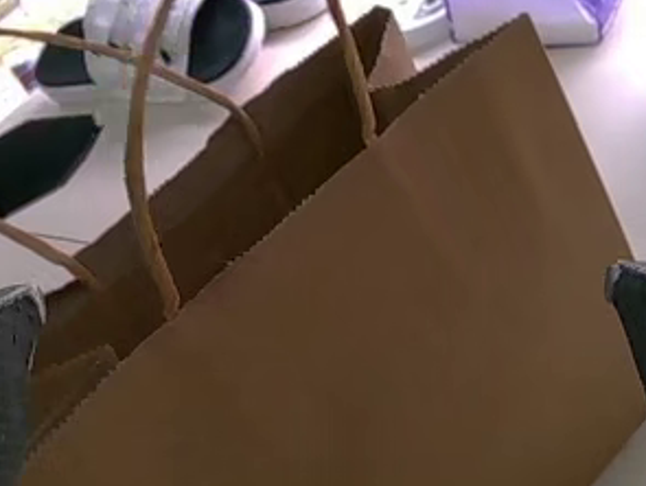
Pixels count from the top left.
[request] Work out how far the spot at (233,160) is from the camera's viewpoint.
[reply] 28.7 cm from the camera.
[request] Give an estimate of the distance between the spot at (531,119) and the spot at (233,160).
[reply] Estimated: 9.5 cm.
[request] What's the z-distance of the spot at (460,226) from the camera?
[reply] Its depth is about 25.9 cm.
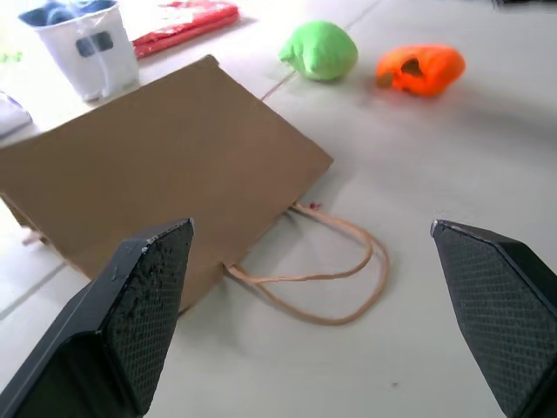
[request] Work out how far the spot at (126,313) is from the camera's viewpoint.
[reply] 6.2 cm from the camera.
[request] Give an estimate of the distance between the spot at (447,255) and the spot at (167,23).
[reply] Estimated: 54.2 cm.
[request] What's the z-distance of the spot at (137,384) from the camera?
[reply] Its depth is about 6.5 cm.
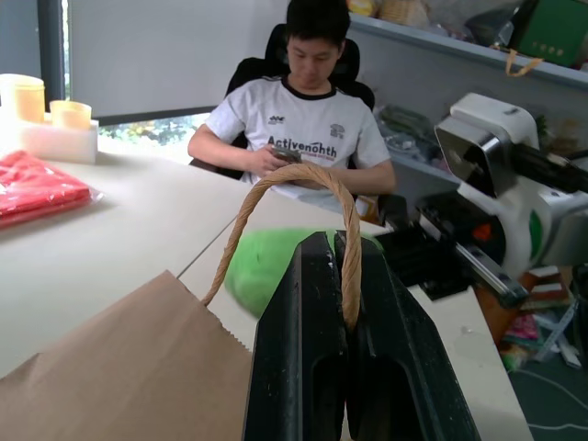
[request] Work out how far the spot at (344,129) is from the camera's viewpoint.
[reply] 106.6 cm from the camera.
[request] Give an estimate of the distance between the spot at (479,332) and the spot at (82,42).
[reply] Estimated: 104.1 cm.
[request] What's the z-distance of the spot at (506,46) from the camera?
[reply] Its depth is about 133.2 cm.
